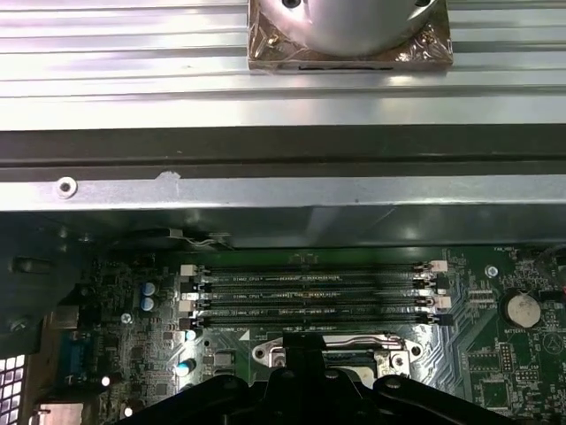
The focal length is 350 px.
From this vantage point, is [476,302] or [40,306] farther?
[476,302]

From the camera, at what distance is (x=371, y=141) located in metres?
0.079

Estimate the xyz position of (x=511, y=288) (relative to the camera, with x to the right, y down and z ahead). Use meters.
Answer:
(0.145, 0.045, 0.220)

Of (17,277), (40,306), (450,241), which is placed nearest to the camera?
(17,277)

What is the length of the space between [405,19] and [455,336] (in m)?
0.219

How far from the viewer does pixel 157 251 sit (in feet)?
0.731

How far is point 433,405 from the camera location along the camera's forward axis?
99 mm

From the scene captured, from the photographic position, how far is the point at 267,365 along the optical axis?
21.1 cm

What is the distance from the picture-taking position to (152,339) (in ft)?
0.708

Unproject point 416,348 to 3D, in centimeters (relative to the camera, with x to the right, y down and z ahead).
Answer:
(8.2, 8.1, 21.4)

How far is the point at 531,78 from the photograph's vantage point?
0.900 ft

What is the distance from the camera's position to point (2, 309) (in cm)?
13.9

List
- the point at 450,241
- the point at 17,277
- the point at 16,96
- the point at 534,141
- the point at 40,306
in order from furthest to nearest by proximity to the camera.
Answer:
1. the point at 16,96
2. the point at 450,241
3. the point at 40,306
4. the point at 17,277
5. the point at 534,141

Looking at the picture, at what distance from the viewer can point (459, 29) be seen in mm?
281

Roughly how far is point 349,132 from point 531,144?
4.1 cm

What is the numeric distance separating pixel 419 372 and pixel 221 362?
12.0 centimetres

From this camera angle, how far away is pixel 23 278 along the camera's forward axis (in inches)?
5.54

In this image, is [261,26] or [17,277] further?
[261,26]

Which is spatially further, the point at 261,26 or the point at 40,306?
the point at 261,26

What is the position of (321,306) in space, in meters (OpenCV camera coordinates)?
(0.024, 0.056, 0.218)

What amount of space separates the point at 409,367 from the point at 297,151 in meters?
0.184
